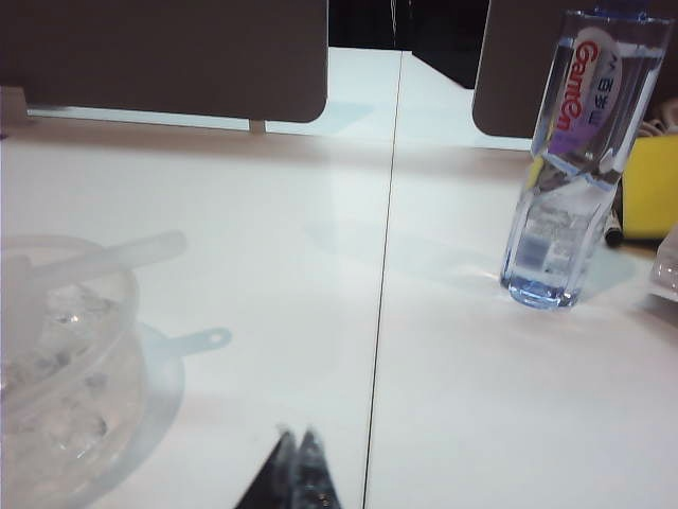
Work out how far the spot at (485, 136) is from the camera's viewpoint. 72.7 cm
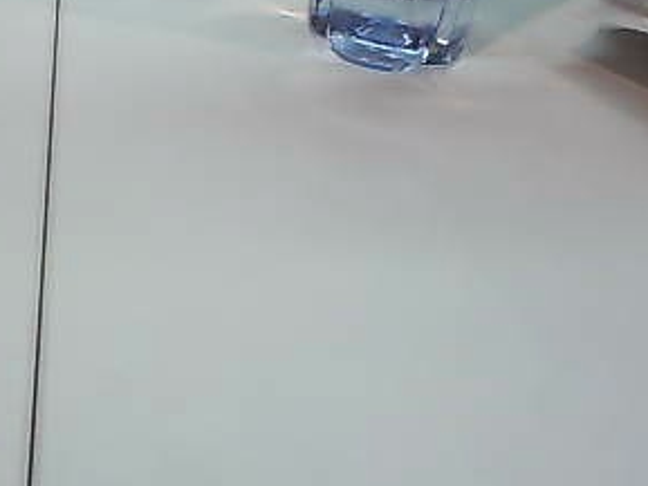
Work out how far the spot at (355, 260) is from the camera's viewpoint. 30.2 cm
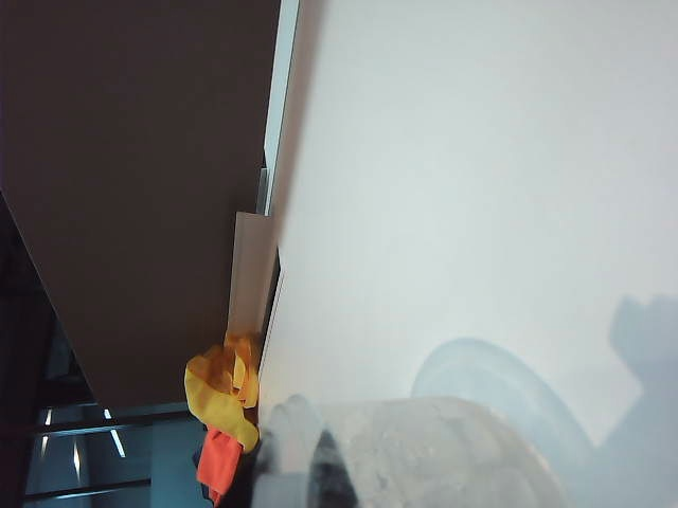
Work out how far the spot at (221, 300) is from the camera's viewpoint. 88.6 cm
